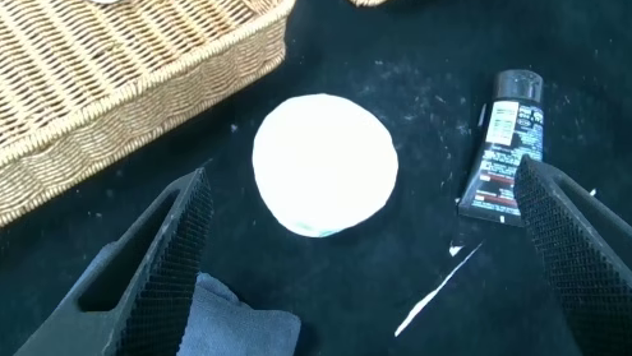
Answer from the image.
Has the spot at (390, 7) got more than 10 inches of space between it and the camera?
Yes
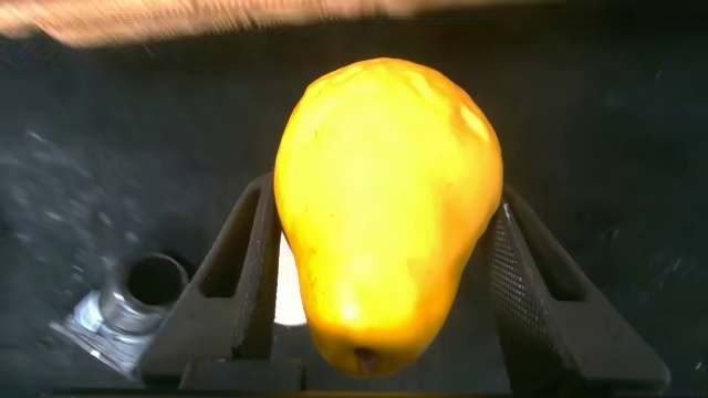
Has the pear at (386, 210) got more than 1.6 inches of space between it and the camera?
Yes
